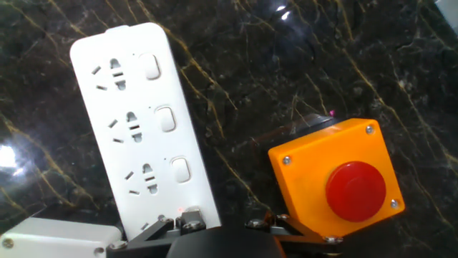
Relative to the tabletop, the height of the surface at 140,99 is 0.029 meters.
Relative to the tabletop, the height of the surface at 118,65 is 0.028 meters.
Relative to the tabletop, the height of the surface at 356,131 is 0.064 meters.
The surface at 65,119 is 0.000 meters above the tabletop.
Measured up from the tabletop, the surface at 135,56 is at 0.028 meters.
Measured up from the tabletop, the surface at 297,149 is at 0.064 meters.
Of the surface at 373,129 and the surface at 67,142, the surface at 67,142 is lower.
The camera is 0.287 meters above the tabletop.
